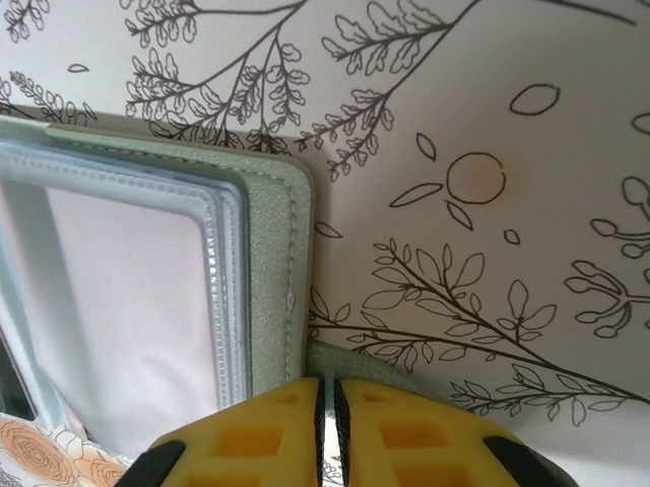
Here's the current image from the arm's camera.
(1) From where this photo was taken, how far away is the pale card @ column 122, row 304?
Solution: Looks like 9.1 centimeters.
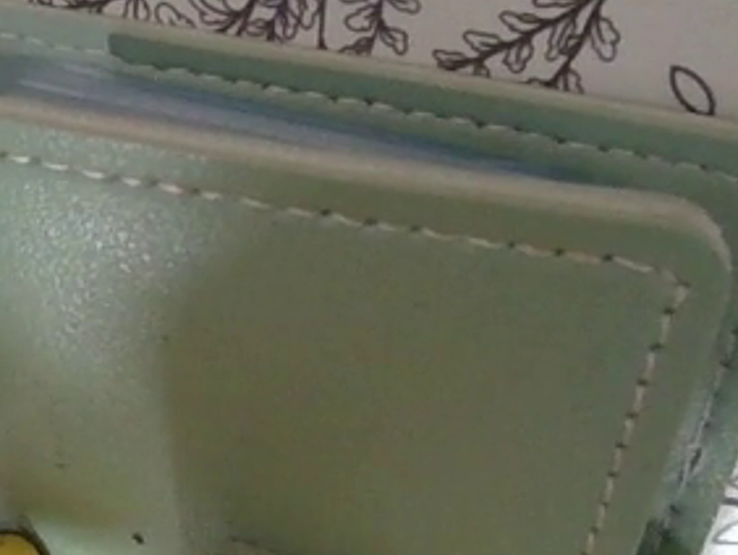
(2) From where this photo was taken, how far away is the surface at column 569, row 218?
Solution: Looks like 6.8 centimeters.
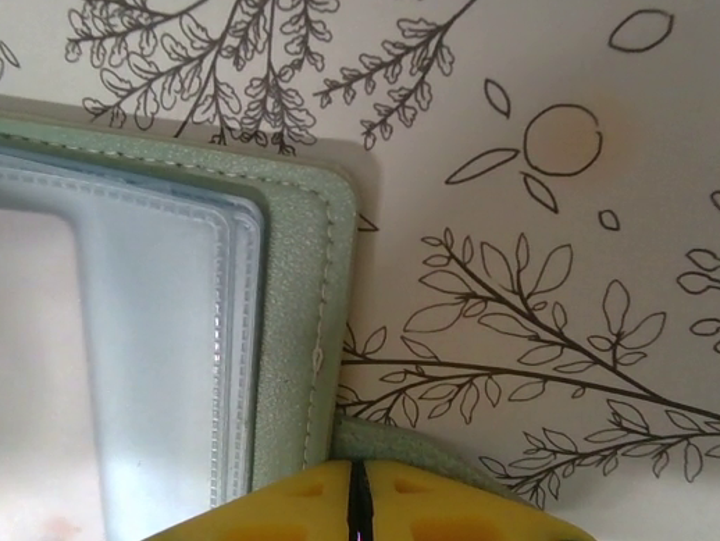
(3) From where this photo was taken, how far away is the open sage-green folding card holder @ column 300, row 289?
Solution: Looks like 7.8 centimeters.
